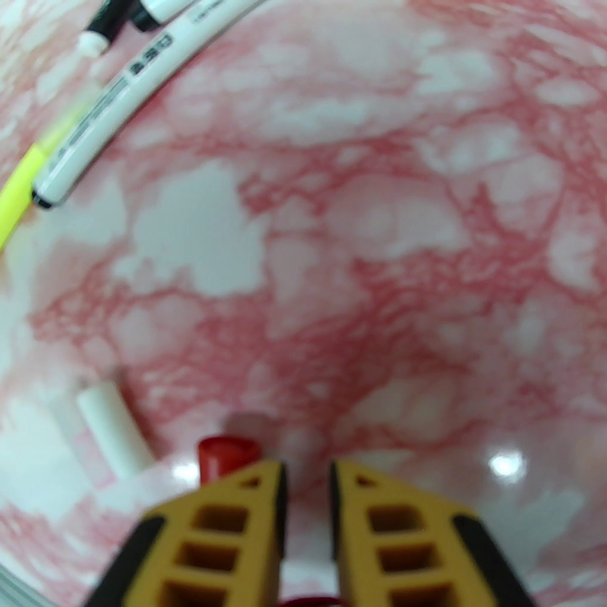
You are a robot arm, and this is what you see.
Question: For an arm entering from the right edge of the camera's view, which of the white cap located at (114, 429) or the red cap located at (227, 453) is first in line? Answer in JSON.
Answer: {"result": "the red cap"}

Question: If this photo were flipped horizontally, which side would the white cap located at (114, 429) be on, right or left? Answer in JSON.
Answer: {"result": "right"}

